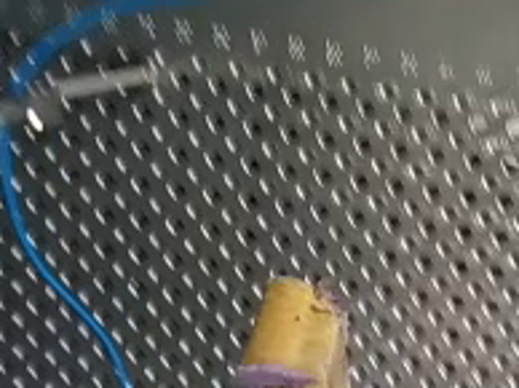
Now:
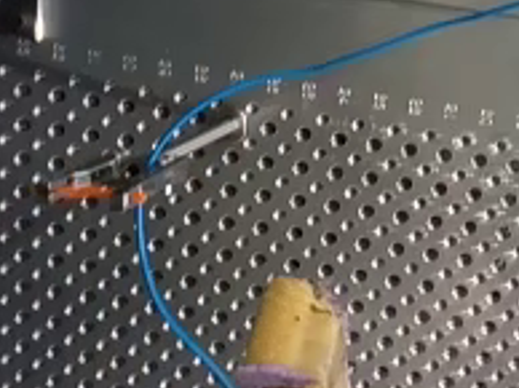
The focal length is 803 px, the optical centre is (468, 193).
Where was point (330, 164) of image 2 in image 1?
[246, 117]
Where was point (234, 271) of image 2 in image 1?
[149, 238]
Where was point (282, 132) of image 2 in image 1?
[195, 85]
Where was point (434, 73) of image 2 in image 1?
[352, 16]
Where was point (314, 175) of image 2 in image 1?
[230, 131]
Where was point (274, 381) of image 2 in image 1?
on the gripper
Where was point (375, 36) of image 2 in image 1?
out of view
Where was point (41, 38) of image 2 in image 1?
out of view
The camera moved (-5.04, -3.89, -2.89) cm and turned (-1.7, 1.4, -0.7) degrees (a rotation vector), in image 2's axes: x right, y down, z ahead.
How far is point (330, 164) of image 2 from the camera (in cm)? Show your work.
Match in image 1: (246, 117)
Lens distortion: small
Without the rotation = (246, 117) rotated by (1.7, -1.4, 0.7) degrees = (225, 89)
Disparity in x = 225 - 330 = -105 px
Pixels from centre = 225 - 468 = -243 px
Depth = (focal length · move right - pixels from centre · move ahead) / disparity = (803 · (-5.04) - (-243) · (-2.89)) / (-105) = (-4047.12 - 702.27) / (-105) = -4749.39 / (-105) = 45.2 cm
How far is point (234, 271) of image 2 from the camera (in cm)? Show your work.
Match in image 1: (149, 238)
Lens distortion: small
Without the rotation = (149, 238) rotated by (1.7, -1.4, 0.7) degrees = (126, 210)
Disparity in x = 126 - 234 = -108 px
Pixels from centre = 126 - 468 = -342 px
Depth = (focal length · move right - pixels from centre · move ahead) / disparity = (803 · (-5.04) - (-342) · (-2.89)) / (-108) = (-4047.12 - 988.38) / (-108) = -5035.5 / (-108) = 46.6 cm
